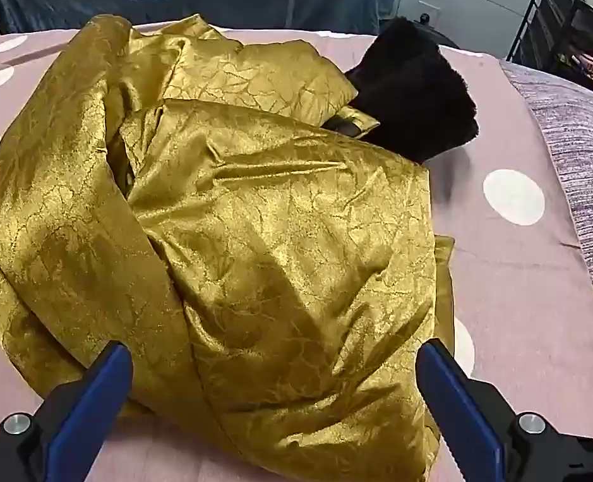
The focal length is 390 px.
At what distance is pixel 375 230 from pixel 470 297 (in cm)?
13.2

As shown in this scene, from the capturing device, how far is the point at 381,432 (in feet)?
0.549

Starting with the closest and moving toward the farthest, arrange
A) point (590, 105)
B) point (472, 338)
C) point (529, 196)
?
point (472, 338) → point (529, 196) → point (590, 105)

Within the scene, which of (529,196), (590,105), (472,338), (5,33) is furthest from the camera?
(5,33)

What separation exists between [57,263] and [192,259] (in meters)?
0.064

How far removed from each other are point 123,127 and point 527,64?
111.1 centimetres

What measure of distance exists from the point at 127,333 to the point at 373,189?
0.143 metres

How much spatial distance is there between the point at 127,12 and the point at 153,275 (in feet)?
3.680

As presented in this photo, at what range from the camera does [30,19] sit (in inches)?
44.05

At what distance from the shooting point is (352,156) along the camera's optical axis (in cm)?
21.2

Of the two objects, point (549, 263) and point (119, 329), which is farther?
point (549, 263)

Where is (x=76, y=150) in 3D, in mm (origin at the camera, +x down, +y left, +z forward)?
(-40, 96, 147)

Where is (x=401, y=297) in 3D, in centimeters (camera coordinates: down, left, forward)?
(2.8, -5.2, 18.7)

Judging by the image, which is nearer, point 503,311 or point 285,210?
point 285,210

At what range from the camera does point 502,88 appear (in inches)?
16.78

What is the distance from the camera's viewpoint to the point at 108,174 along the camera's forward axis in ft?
0.481

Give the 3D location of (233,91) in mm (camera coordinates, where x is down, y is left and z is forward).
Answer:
(-98, 40, 240)

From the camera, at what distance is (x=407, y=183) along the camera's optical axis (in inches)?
8.66

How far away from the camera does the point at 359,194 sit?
20.0cm

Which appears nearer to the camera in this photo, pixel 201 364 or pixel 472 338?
pixel 201 364

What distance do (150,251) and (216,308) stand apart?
0.119 feet

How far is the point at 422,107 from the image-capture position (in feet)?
0.942

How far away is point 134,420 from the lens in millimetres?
235
